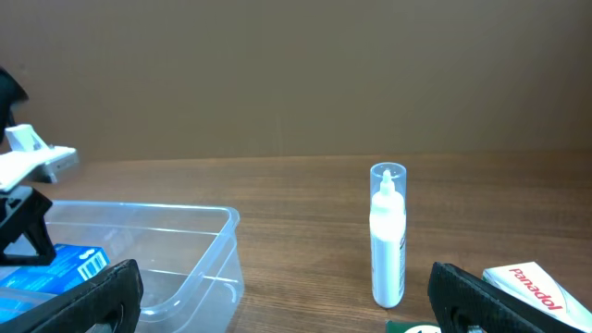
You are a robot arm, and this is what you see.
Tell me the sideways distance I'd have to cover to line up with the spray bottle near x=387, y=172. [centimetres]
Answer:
Just about 7.7 centimetres to the right.
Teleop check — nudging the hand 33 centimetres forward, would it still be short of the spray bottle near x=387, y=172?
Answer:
No.
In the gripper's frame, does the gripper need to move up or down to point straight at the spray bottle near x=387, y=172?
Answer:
Move the gripper down.
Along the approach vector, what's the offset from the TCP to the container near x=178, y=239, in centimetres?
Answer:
The container near x=178, y=239 is 20.7 centimetres ahead.
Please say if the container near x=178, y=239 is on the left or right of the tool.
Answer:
Hmm, left.
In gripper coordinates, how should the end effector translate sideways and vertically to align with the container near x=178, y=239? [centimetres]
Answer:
It's 13.5 centimetres to the left and 15.0 centimetres down in the gripper's frame.
